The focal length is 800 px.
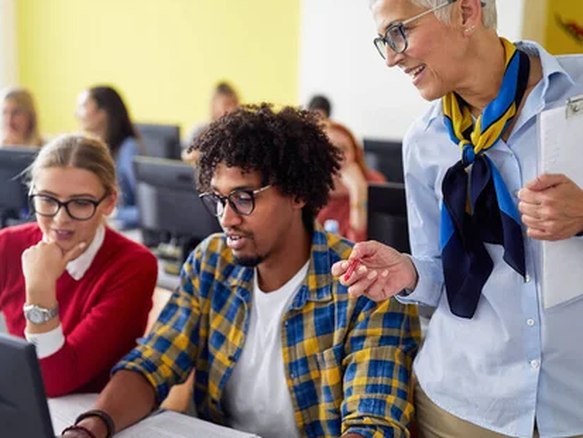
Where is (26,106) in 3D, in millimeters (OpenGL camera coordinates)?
(-1441, 610, -4264)

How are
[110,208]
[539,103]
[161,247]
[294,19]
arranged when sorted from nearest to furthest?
[539,103] < [110,208] < [161,247] < [294,19]

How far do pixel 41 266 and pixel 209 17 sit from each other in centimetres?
451

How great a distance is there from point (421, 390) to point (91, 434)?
568 mm

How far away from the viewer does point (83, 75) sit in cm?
654

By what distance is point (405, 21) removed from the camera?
3.97ft

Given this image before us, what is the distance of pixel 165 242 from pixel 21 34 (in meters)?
4.59

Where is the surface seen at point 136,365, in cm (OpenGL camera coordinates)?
(-30, -28, -152)

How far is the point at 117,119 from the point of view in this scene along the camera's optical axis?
154 inches

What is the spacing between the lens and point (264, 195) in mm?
1493

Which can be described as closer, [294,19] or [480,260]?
[480,260]

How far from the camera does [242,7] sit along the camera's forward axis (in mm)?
5684

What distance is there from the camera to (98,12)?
6375 mm

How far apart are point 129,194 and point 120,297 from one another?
2240 mm

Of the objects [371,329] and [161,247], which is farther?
[161,247]

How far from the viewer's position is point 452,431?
134 centimetres

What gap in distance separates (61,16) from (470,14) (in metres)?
5.96

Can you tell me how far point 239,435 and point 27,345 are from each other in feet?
2.06

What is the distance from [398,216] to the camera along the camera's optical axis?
7.08 ft

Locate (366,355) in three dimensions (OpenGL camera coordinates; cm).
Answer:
(13, -24, -139)

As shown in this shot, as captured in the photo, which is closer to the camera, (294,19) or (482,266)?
(482,266)

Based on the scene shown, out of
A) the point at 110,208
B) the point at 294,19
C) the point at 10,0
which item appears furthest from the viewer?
the point at 10,0

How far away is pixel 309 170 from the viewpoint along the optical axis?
60.9 inches
